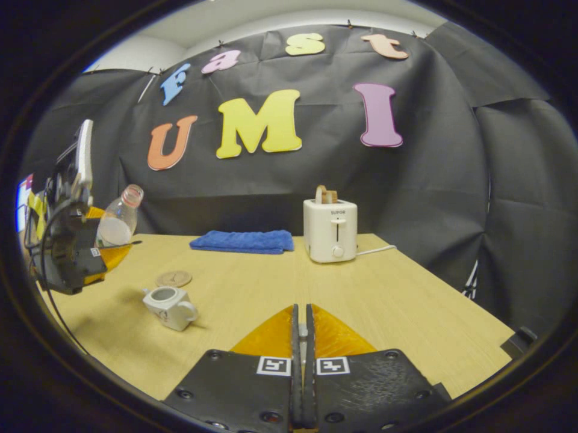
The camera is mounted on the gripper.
Depth comparison of the cloth at (242, 241) and point (245, 295): the farther is the cloth at (242, 241).
The camera is separated from point (436, 198) by 21.6 inches.
The camera sees point (459, 172) at a depth of 19.2 inches.
In camera coordinates, point (379, 252) has a depth of 21.2 inches.
Point (243, 150) appears at a camera distance of 28.3 inches.
